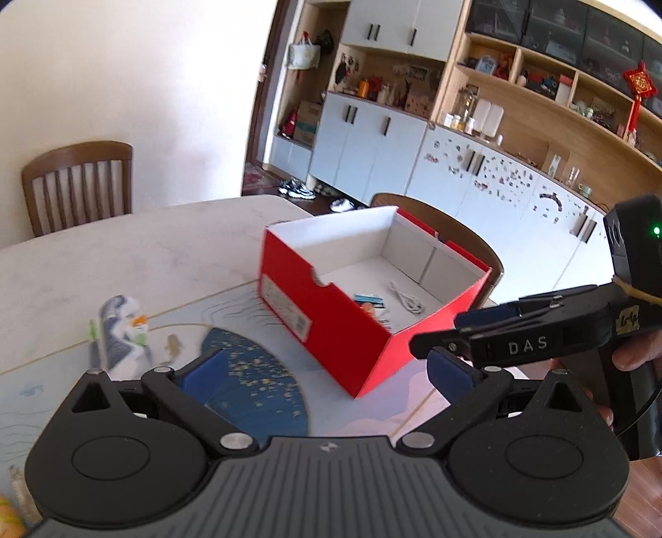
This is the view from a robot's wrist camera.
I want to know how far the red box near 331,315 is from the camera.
Around 31.5 cm
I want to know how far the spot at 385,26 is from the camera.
Around 173.7 cm
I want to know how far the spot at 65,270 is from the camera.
Around 34.8 cm
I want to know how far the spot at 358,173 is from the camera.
Around 236.7 cm
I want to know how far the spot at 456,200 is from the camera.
Around 187.0 cm
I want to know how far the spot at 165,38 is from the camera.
Around 74.5 cm
